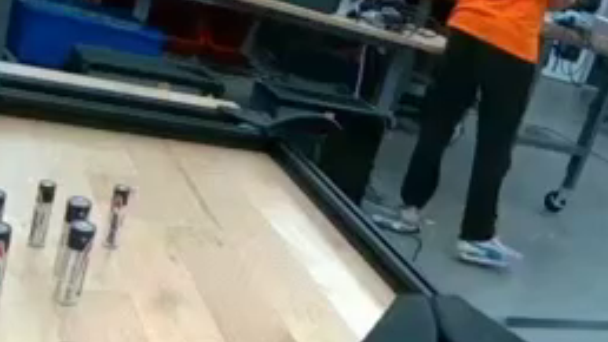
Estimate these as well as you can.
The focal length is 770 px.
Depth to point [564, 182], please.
429.8 cm
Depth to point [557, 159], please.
501.4 cm
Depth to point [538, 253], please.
342.5 cm
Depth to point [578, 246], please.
366.8 cm
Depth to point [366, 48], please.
354.5 cm
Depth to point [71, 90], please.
76.1 cm
